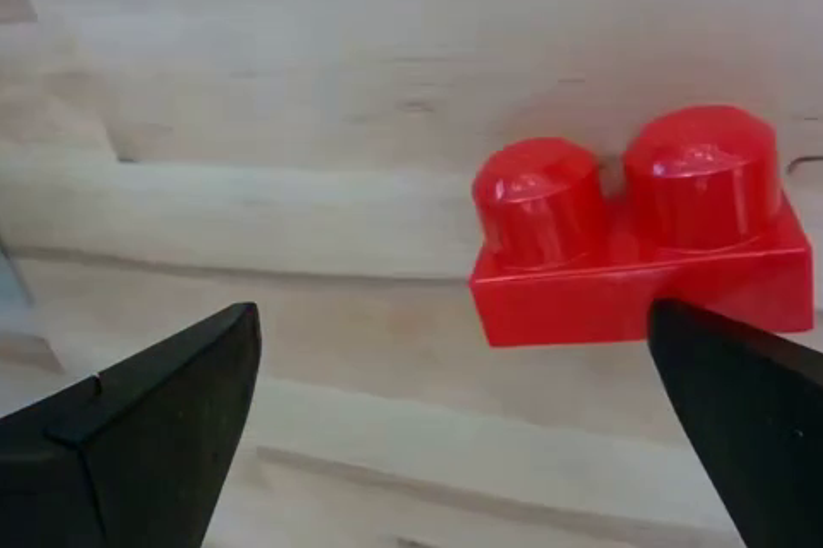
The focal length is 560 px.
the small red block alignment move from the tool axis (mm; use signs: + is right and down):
(35, -16)
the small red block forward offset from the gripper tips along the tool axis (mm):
13
